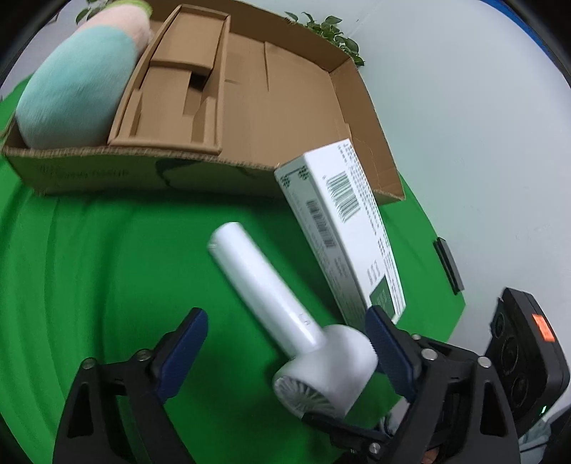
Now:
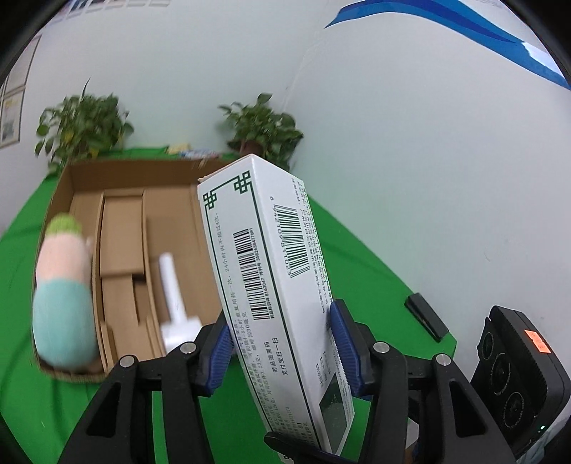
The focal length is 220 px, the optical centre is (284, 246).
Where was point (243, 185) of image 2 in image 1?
moved
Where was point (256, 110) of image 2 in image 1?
[323, 27]
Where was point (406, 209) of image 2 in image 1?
[453, 158]
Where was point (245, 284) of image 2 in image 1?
moved
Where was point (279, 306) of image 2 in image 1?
moved
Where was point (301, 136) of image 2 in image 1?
[361, 63]
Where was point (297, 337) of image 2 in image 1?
moved
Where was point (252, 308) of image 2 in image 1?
moved
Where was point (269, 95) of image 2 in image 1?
[339, 20]
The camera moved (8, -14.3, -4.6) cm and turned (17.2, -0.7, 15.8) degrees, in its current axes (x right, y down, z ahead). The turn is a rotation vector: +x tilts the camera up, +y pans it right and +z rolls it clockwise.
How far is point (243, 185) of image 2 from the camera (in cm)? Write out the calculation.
Same point in image 1: it moved, so can't triangulate
Estimated depth: about 9.4 cm
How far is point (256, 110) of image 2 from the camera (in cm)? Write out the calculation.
Same point in image 1: (323, 27)
Lens distortion: too large to triangulate
Estimated depth: about 98.8 cm
